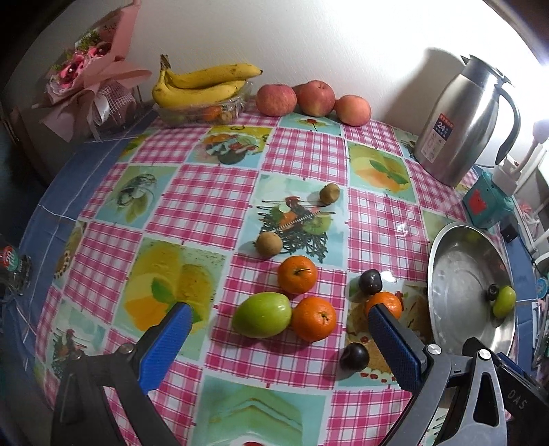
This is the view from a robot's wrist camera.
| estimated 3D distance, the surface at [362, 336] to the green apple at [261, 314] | 107 mm |
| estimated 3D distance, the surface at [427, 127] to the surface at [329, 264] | 337 mm |
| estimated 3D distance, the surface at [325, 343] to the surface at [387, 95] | 482 mm |
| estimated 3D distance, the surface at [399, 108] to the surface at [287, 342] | 504 mm |
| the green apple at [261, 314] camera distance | 161 mm |
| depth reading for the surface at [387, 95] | 331 mm |
